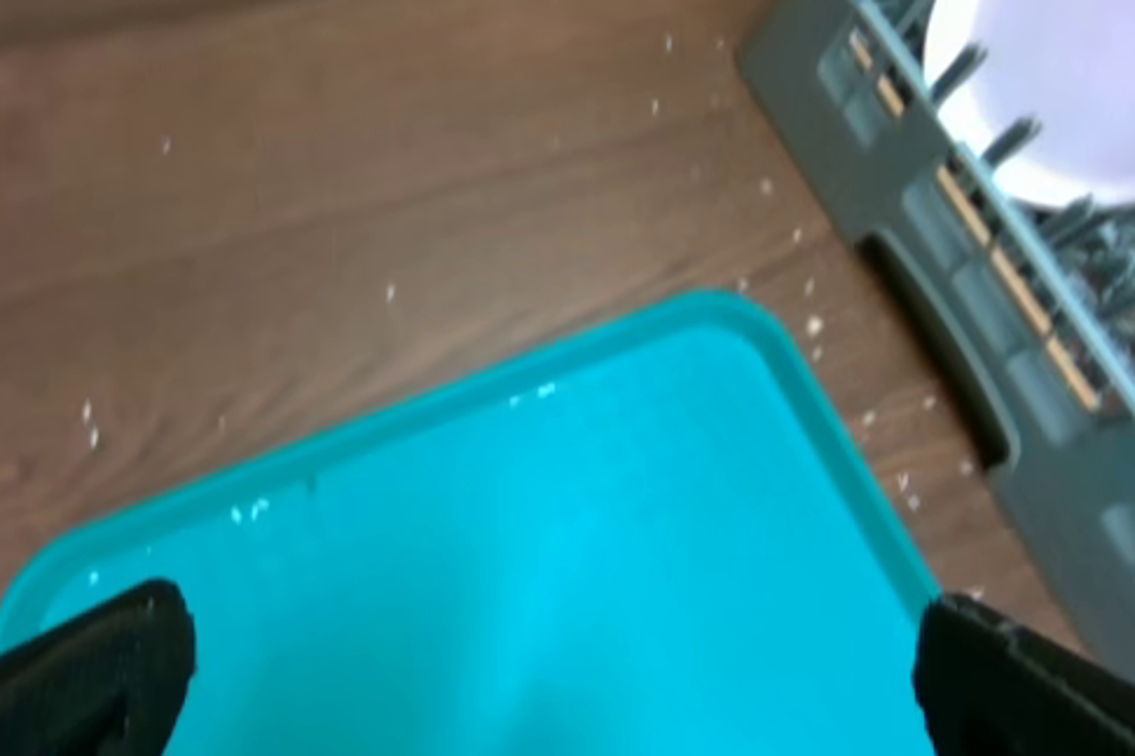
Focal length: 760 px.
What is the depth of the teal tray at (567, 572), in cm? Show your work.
Actual span ~ 40.6 cm
Opposite edges: (73, 532), (904, 532)
Span in pixels = 904 - 73 = 831 px
Depth = focal length * actual span / span in pixels = 760 * 40.6 / 831 = 37.1 cm
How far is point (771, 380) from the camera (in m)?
0.429
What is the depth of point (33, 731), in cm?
6.8
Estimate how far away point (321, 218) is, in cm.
43.0
